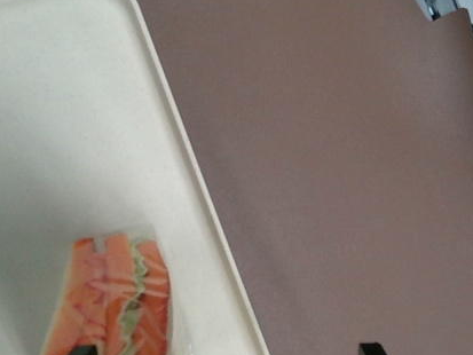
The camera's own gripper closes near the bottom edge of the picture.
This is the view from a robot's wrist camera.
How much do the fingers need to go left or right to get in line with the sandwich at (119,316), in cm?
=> Left by 4.9 cm
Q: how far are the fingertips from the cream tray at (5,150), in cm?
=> 16.4 cm
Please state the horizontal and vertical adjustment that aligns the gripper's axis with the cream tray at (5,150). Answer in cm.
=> Left by 12.4 cm, up by 6.7 cm
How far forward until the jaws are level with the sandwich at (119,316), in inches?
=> 1.1 in
